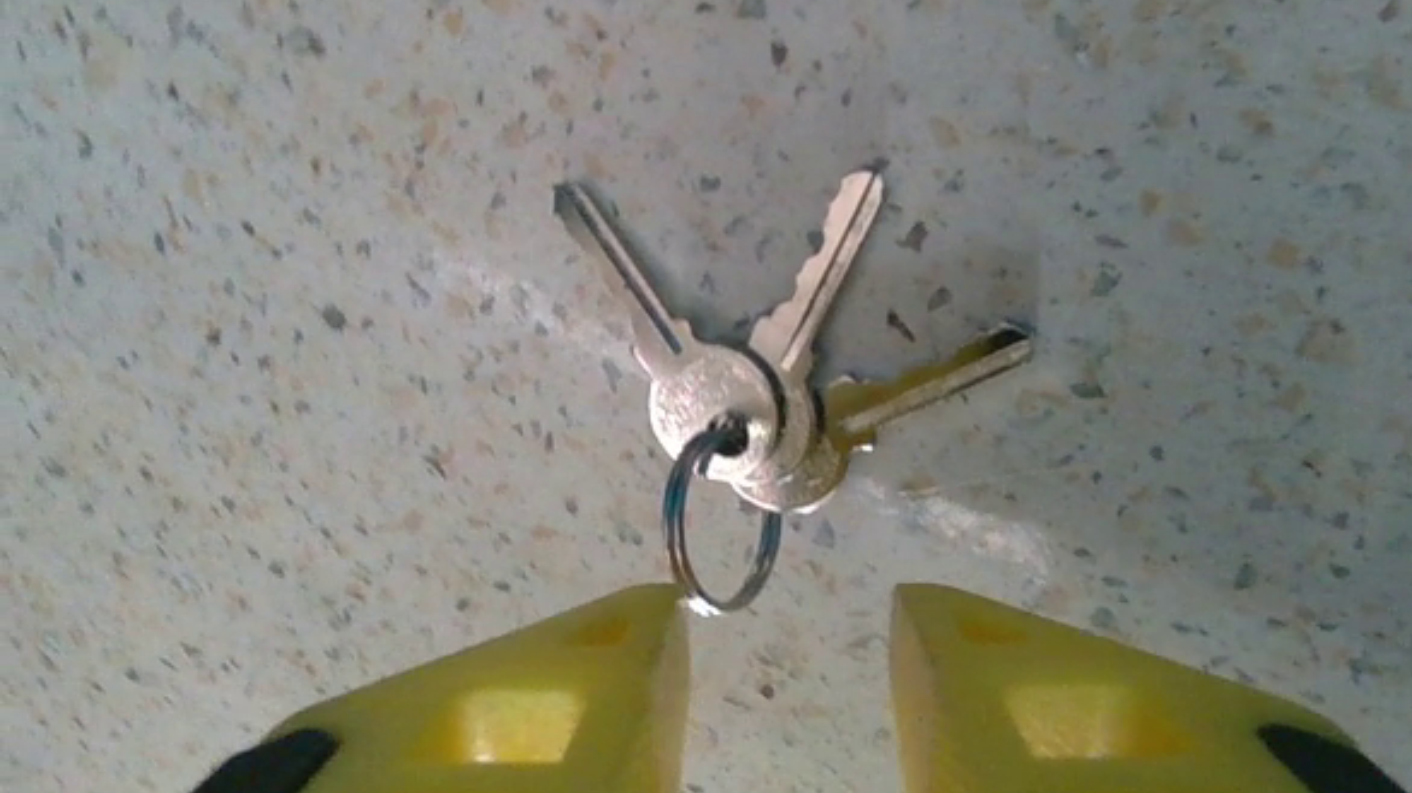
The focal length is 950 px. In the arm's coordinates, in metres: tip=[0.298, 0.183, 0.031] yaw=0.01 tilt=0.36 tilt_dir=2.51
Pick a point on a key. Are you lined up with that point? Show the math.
Key: at (859, 408)
Going straight down, the gripper lands at: (838, 525)
Offset right in the image ≈ 0.002 m
Offset up in the image ≈ 0.016 m
Image right, in the arm's axes = (cos(yaw), sin(yaw)) = (cos(0.01), sin(0.01)) = (1.000, 0.010)
Image up, in the arm's axes = (-sin(yaw), cos(yaw)) = (-0.010, 1.000)
Move = offset right × image right + offset up × image up = 0.002 × (1.000, 0.010) + 0.016 × (-0.010, 1.000) = (0.002, 0.016) m
New position = tip + move = (0.298, 0.183) + (0.002, 0.016) = (0.300, 0.199) m
Length of the move = √(0.002² + 0.016²) = 0.016 m
Lined up (within 0.02 m)? 0.016 < 0.02, so yes
